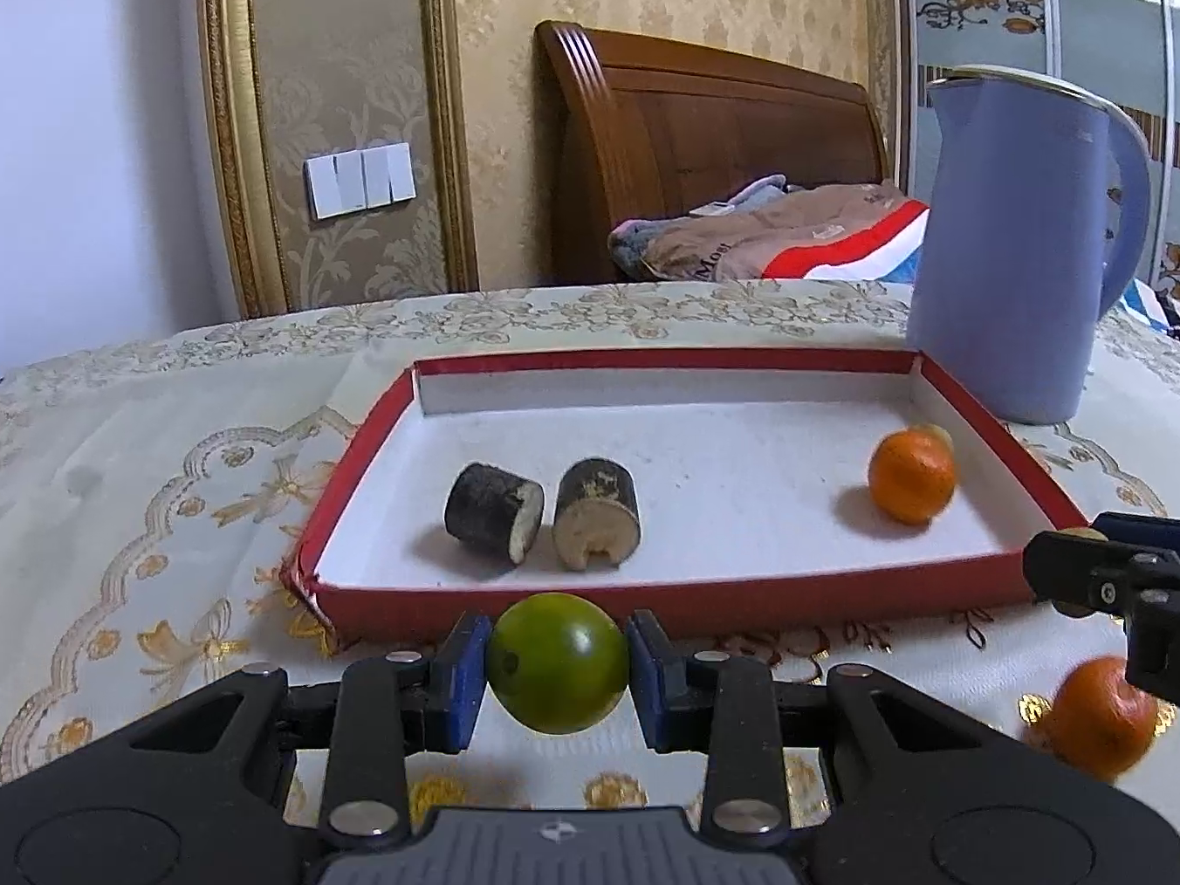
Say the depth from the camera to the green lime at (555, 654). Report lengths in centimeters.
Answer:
13.6
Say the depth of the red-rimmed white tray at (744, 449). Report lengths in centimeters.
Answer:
34.2
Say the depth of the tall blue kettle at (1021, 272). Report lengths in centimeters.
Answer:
33.1
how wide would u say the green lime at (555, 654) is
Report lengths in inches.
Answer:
1.3
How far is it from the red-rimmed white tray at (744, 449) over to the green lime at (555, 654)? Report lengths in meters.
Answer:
0.235
